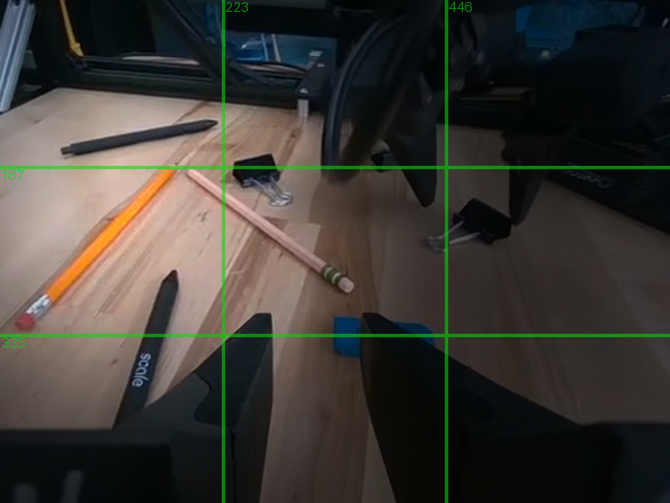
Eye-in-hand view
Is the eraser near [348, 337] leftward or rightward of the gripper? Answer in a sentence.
To bring the tool in line with the eraser near [348, 337], nudge it right.
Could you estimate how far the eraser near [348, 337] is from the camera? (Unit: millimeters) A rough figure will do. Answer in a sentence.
In camera coordinates, the eraser near [348, 337] has a depth of 216 mm.
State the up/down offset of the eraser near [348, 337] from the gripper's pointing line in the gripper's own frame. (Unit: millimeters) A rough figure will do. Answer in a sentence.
For the arm to point straight at the eraser near [348, 337], its up/down shift in the gripper's own frame is 59 mm down.
